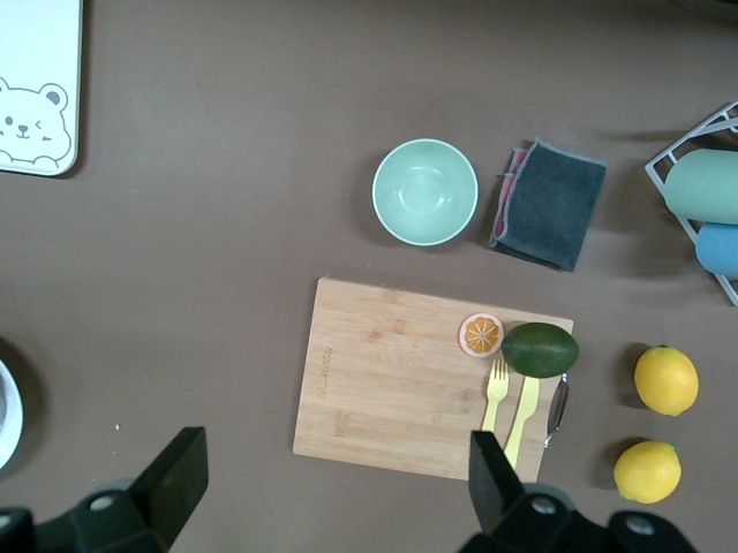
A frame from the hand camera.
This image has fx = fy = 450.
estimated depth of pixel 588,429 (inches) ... 23.5
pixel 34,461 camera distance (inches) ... 23.9
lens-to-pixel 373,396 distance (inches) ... 22.8
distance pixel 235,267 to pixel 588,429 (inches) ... 20.3
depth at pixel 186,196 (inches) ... 22.1
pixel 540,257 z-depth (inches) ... 21.3
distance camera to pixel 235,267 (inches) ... 22.6
